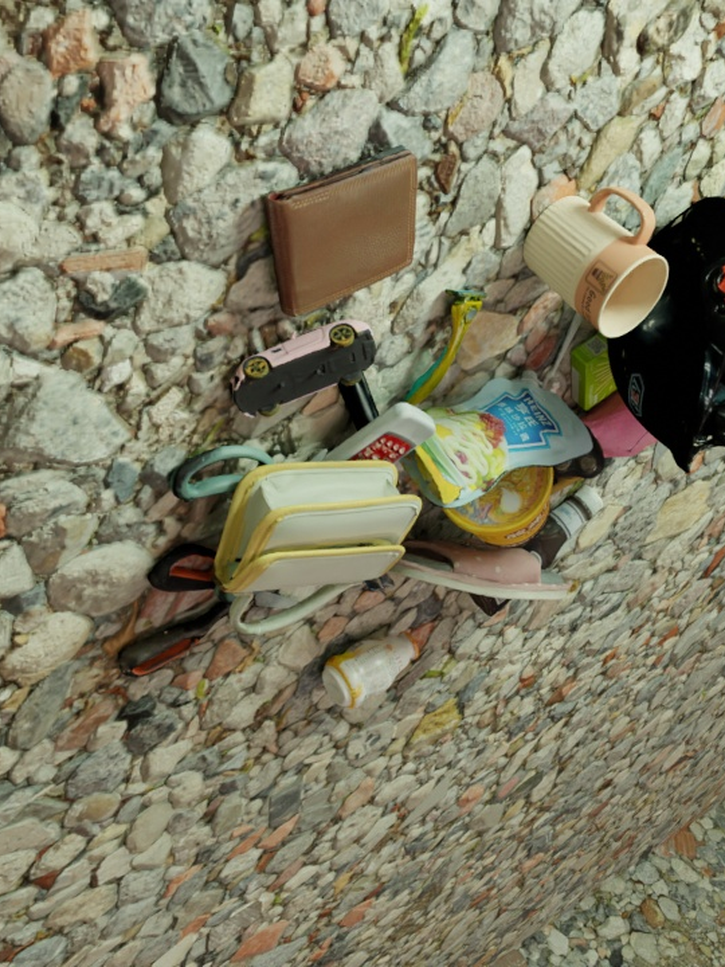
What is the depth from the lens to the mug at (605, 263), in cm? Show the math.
Edge pixels: (548, 205), (657, 303)
Actual span parallel to the image plane ≈ 12.9 cm
Span in pixels = √((657 − 548)² + (303 − 205)²) = 147 px
Focal length ≈ 1230 px
Distance from the camera = focal length × actual span ÷ span in pixels = 1230 × 12.9 ÷ 147 = 107.9 cm
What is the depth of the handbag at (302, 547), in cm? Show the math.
Edge pixels: (215, 550), (405, 550)
Actual span parallel to the image plane ≈ 16.5 cm
Span in pixels = 405 − 215 = 190 px
Distance from the camera = focal length × actual span ÷ span in pixels = 1230 × 16.5 ÷ 190 = 106.8 cm
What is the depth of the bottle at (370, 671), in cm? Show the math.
Edge pixels: (326, 693), (414, 643)
Actual span parallel to the image plane ≈ 11.3 cm
Span in pixels = √((414 − 326)² + (693 − 643)²) = 101 px
Distance from the camera = focal length × actual span ÷ span in pixels = 1230 × 11.3 ÷ 101 = 137.6 cm
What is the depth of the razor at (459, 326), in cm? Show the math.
Edge pixels: (468, 289), (420, 403)
Actual span parallel to the image plane ≈ 11.0 cm
Span in pixels = √((468 − 420)² + (403 − 289)²) = 124 px
Distance from the camera = focal length × actual span ÷ span in pixels = 1230 × 11.0 ÷ 124 = 109.1 cm
